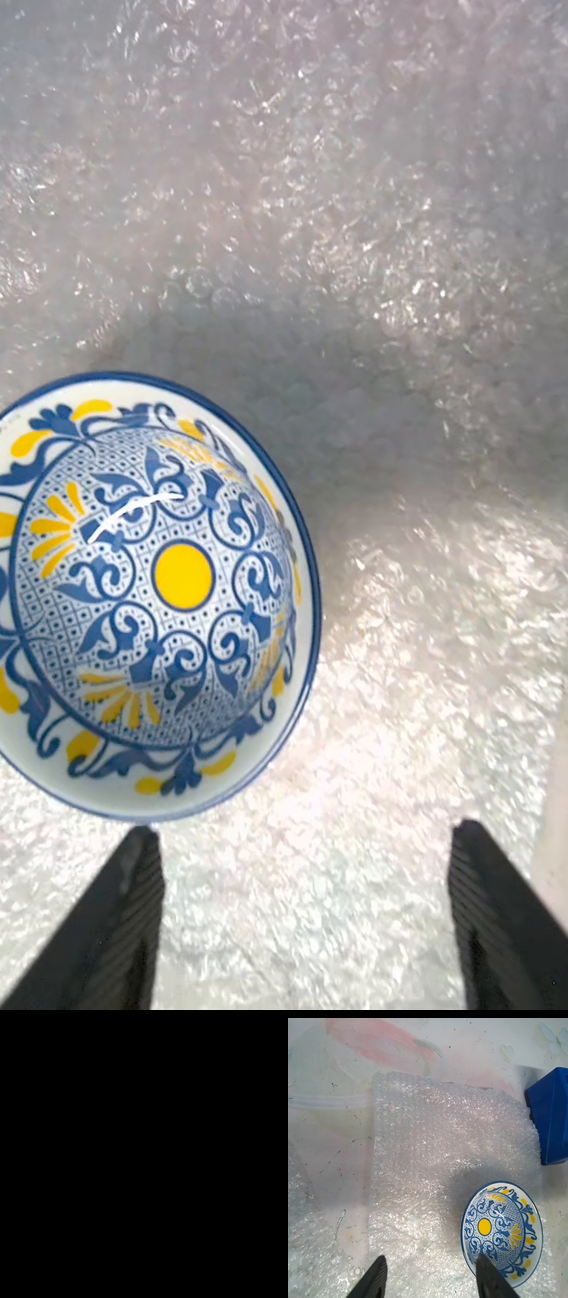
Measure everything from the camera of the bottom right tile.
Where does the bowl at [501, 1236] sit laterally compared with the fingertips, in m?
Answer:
0.104 m to the right.
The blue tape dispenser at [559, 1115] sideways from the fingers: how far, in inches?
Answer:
It comes to 8.7 in to the right.
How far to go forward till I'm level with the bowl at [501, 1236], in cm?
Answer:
Roughly 10.4 cm.
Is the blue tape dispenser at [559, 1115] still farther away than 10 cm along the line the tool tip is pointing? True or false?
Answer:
true
